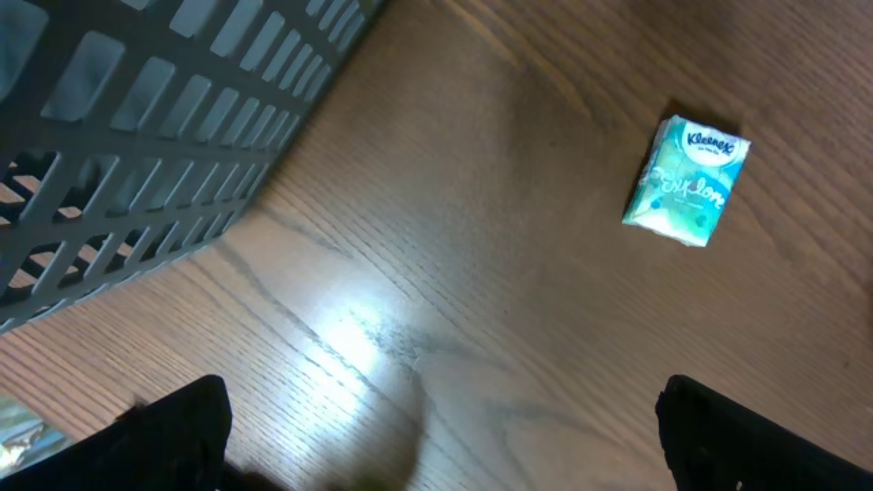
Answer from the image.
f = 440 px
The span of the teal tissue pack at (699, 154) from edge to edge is 5.3 centimetres.
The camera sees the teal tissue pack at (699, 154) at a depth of 28.0 centimetres.
